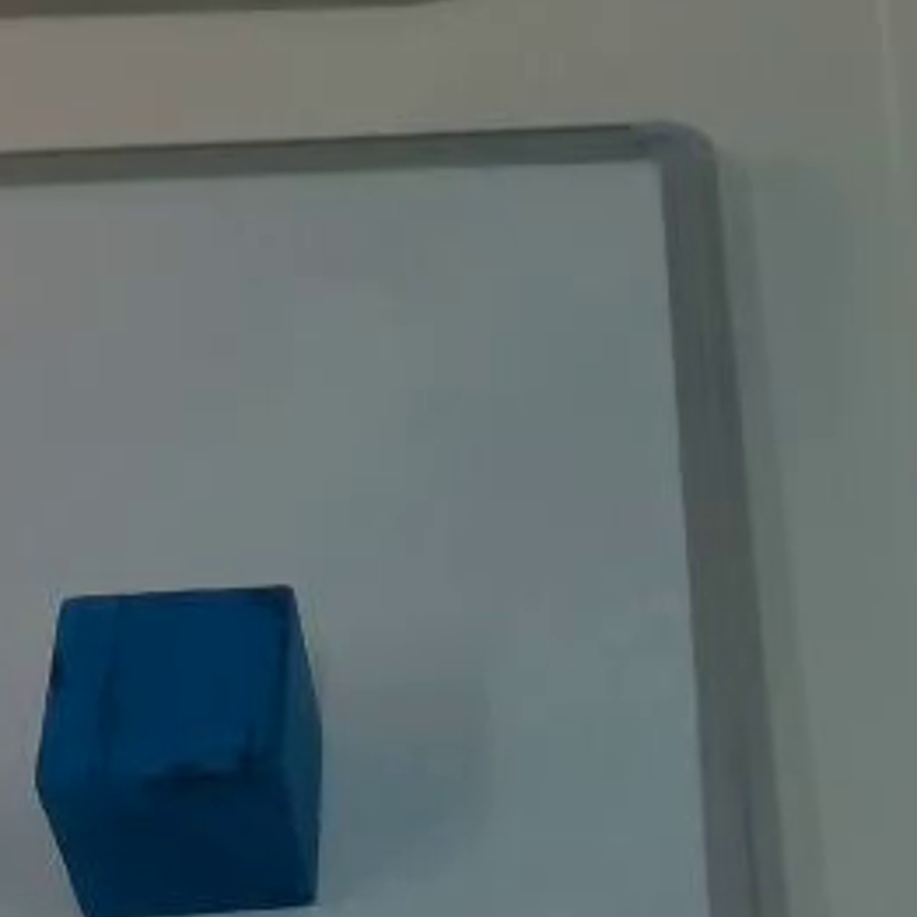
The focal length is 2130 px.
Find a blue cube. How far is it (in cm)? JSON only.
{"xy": [176, 775], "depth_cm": 41.6}
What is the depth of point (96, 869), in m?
0.43
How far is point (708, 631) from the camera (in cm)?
50.5
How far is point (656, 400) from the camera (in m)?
0.56
